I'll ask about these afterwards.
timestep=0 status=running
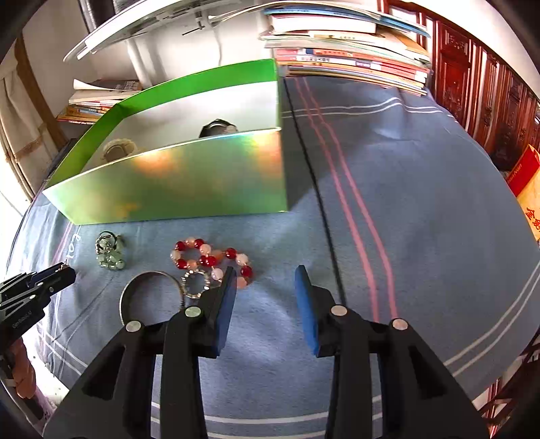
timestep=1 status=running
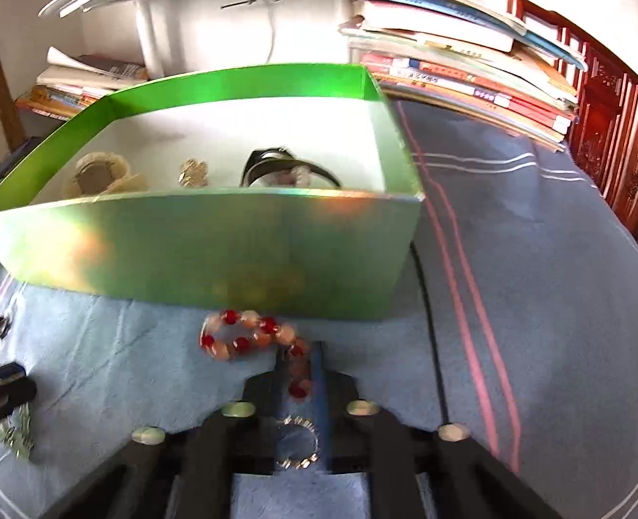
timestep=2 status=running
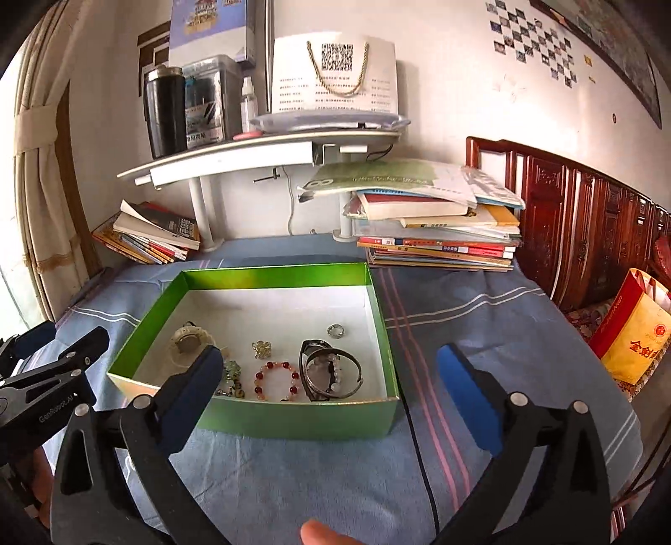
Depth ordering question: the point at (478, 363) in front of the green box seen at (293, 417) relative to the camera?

Nope.

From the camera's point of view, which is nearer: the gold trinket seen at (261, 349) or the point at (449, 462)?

The point at (449, 462).

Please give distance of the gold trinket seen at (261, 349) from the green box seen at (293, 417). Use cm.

Approx. 12.6 cm.

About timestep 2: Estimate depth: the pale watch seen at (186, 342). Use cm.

Approx. 27.9 cm.

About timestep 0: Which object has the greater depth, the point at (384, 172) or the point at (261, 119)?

The point at (261, 119).

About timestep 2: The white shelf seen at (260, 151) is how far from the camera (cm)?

Approx. 29.1 cm.

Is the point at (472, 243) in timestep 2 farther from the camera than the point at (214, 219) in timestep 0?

Yep.

